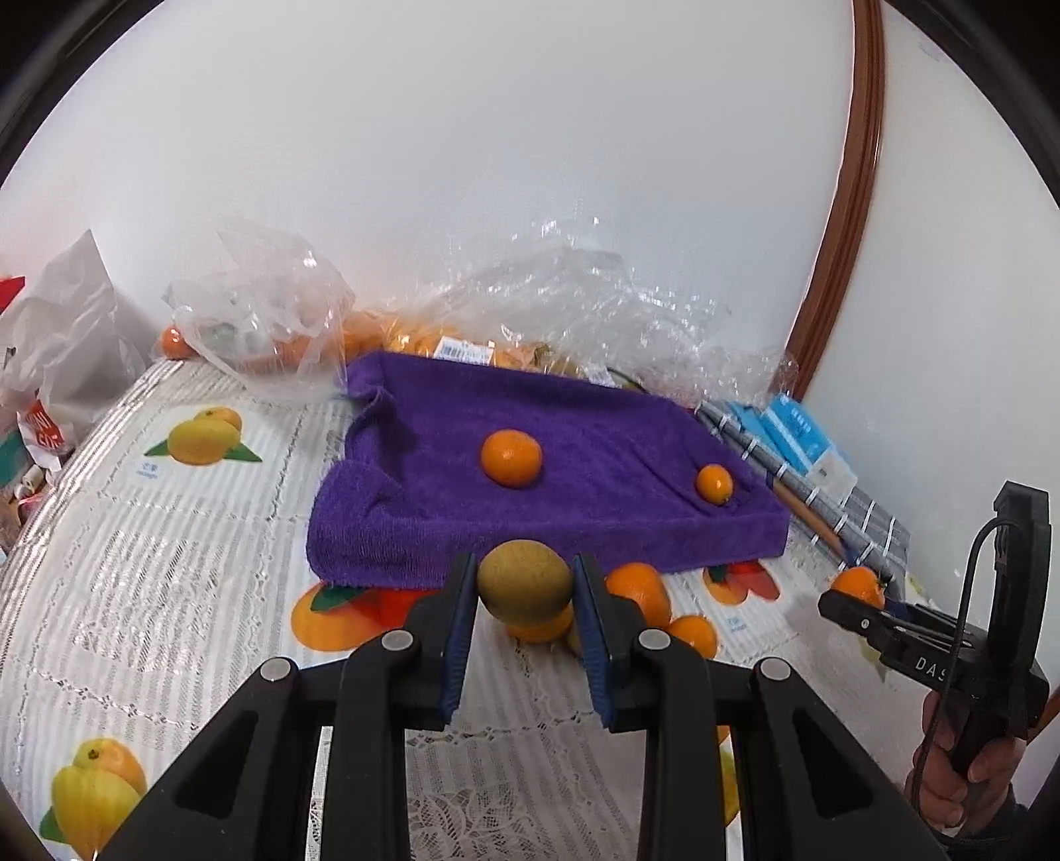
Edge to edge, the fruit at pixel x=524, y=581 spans 2.7 centimetres.
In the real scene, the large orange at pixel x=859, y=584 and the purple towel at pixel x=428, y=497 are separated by 27.7 centimetres, point to point.
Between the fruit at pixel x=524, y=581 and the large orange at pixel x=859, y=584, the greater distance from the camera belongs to the large orange.
